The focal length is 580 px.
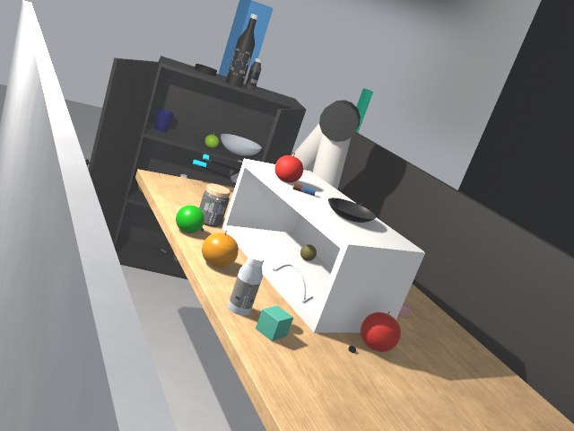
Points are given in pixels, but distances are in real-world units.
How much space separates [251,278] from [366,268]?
0.221m

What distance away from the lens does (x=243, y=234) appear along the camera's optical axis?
56.15 inches

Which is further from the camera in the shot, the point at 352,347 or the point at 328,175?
the point at 328,175

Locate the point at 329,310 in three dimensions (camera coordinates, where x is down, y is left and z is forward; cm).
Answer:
(18.0, -8.1, 110.0)

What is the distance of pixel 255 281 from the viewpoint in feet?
3.469

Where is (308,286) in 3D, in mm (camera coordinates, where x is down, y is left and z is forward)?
(155, -46, 1259)

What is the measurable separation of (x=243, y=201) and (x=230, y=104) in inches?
54.95

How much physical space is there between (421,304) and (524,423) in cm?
42.0

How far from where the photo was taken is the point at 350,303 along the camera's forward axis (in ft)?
3.677

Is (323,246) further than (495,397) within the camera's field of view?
Yes

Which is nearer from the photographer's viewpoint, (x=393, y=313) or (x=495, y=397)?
(x=495, y=397)

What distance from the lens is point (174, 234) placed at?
1.329 meters

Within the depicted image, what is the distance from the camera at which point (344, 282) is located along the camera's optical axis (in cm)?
108.8

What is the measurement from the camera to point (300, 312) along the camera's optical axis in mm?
1151

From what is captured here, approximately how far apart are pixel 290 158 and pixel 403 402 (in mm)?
583

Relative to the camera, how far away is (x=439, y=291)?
1497 mm

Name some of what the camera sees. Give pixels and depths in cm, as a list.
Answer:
- bottle [247, 285]: 105.7 cm
- jar [214, 204]: 142.7 cm
- bowl [351, 209]: 126.0 cm
- ball [190, 219]: 132.4 cm

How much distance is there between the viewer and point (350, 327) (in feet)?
3.771
